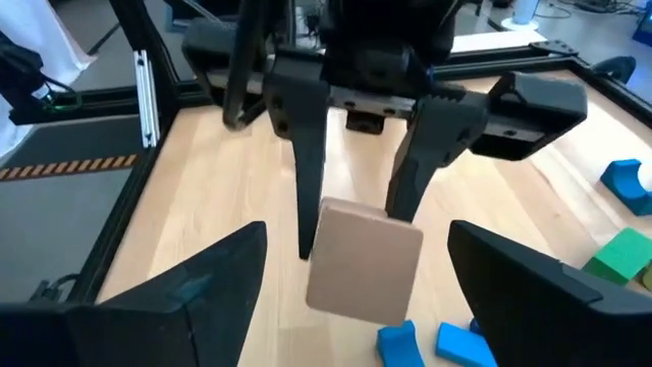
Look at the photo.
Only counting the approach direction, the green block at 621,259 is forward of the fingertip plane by 15.4 cm.
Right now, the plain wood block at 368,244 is 1.3 cm from the gripper tips.
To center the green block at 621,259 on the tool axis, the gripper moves 25.5 cm to the right and 11.2 cm down.
